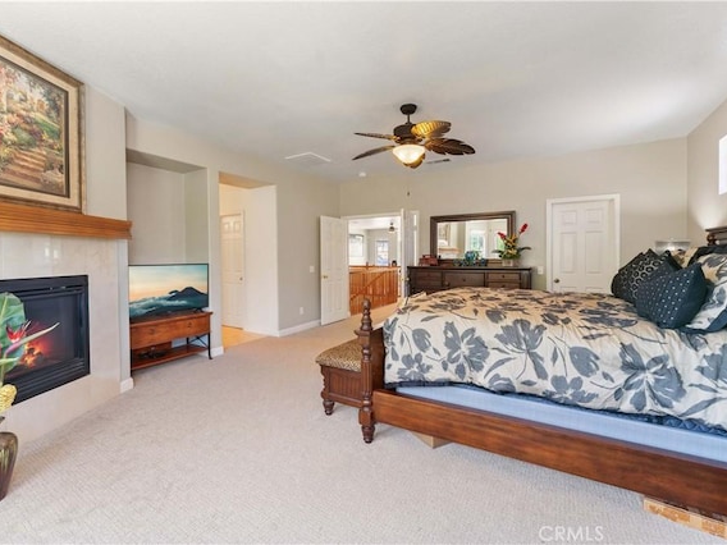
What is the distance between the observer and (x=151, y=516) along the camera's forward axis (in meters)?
1.68

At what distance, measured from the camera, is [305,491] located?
185cm

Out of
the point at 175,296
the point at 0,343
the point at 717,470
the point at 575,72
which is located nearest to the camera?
the point at 717,470

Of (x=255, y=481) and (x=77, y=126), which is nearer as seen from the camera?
(x=255, y=481)

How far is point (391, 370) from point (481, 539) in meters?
0.97

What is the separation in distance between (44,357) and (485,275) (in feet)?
17.0

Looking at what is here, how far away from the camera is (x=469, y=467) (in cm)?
206

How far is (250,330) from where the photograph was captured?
582 centimetres

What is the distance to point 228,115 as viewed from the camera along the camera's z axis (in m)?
3.60

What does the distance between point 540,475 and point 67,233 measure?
370cm

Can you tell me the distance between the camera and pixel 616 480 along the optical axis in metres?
1.69

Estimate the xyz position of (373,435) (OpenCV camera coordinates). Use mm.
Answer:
(66, 1121, 2355)

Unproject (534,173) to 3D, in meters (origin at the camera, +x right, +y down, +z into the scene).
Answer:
(2.63, -1.53, 5.29)

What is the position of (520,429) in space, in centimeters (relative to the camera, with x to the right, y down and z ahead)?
(86, 86, 188)

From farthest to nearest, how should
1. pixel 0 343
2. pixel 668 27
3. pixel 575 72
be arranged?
pixel 575 72
pixel 668 27
pixel 0 343

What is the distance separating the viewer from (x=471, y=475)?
6.53 ft

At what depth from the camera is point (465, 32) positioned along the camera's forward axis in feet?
7.52

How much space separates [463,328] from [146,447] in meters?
2.25

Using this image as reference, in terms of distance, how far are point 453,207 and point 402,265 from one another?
1369 mm

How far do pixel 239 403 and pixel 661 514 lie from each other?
285 centimetres

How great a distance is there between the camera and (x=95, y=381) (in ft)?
9.74

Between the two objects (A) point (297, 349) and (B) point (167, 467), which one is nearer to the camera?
(B) point (167, 467)

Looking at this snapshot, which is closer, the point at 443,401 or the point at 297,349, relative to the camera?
the point at 443,401
